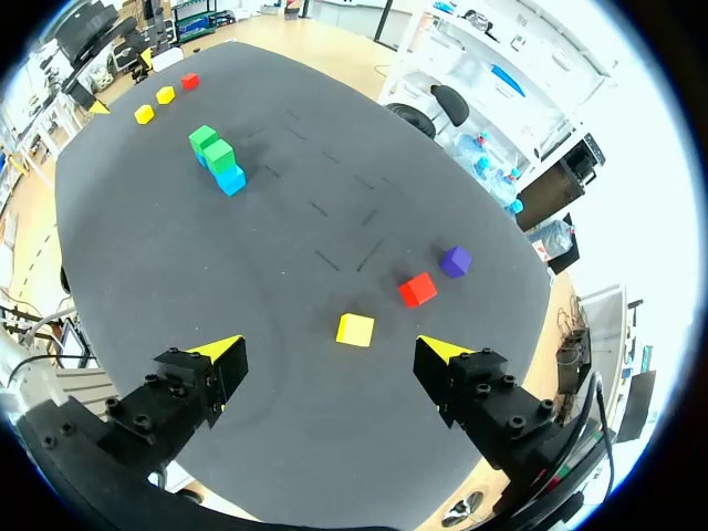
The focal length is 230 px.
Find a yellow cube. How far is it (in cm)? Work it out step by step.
Location: (355, 331)
Edge pixels: (352, 345), (358, 315)
Apparent size = √((358 − 352)² + (345 − 315)²) = 31 px
Actual size ≈ 3.1 cm
Depth = focal length × actual size / apparent size = 230 × 3.1 / 31 = 23.0 cm
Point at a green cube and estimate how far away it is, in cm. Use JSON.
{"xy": [205, 135], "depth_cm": 24.2}
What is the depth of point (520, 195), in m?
1.223
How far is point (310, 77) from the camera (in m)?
0.413
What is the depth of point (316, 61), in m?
1.682
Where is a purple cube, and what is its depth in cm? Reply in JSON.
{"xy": [456, 262], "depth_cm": 28.2}
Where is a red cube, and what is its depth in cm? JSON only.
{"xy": [418, 290], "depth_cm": 25.9}
